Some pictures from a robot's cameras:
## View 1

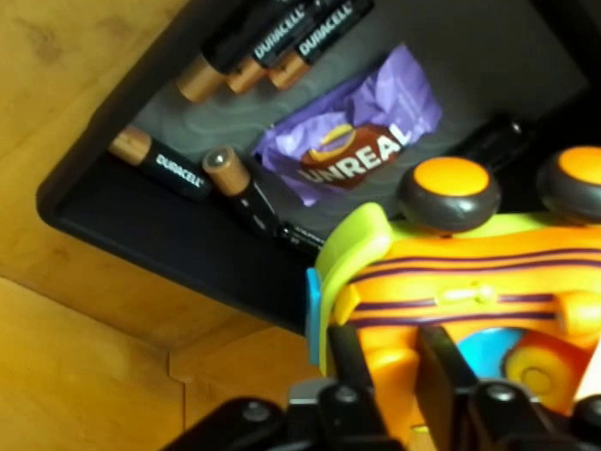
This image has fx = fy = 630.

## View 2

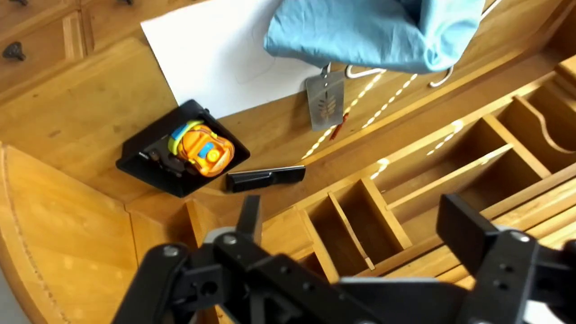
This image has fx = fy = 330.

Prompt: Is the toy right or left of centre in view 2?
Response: left

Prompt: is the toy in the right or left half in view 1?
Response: right

